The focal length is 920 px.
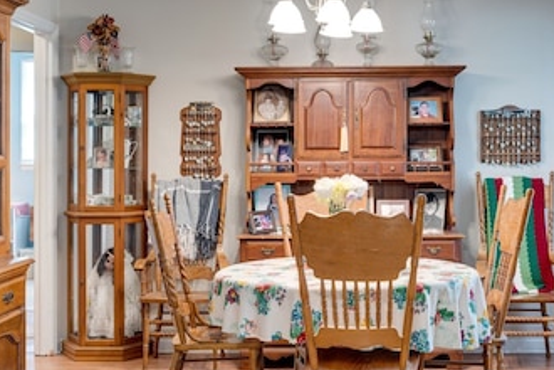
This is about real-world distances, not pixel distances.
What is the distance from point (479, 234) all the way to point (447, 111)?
86 cm

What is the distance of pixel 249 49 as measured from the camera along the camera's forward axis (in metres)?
6.41

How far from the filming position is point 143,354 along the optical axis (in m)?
5.81

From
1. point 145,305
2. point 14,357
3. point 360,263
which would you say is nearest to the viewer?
point 360,263

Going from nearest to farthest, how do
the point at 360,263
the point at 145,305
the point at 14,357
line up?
the point at 360,263, the point at 14,357, the point at 145,305

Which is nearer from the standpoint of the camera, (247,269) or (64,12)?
(247,269)

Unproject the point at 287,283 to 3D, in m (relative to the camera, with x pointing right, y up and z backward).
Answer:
(0.05, -0.43, -3.99)

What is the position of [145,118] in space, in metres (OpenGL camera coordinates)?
(-0.90, 0.46, -6.34)

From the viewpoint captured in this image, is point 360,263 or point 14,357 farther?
point 14,357

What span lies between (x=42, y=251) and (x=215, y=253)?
1.24 meters

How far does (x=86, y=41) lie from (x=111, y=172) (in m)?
0.91

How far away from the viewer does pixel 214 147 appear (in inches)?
252

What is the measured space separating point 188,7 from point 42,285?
217 cm

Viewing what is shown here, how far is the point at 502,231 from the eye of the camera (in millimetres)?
4524

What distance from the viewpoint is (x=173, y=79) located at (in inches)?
254

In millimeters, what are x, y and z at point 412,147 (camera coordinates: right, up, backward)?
(918, 256, -6221)

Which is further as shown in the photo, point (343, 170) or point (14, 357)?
point (343, 170)

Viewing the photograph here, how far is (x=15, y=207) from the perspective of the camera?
33.0 feet

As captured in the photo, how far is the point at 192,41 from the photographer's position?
6443 mm

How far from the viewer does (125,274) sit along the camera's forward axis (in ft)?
20.3

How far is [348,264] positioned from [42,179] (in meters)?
3.42

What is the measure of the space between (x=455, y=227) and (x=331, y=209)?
6.74ft

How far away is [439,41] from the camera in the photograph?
6.30m
